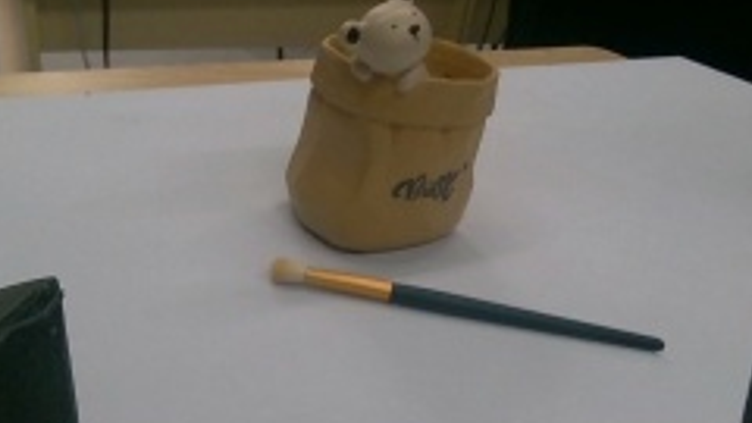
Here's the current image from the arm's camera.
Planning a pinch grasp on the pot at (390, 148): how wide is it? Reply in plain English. The breadth of the pot at (390, 148) is about 7.4 centimeters.
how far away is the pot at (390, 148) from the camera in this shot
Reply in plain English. From where the picture was taken, the pot at (390, 148) is about 27.0 centimeters away.
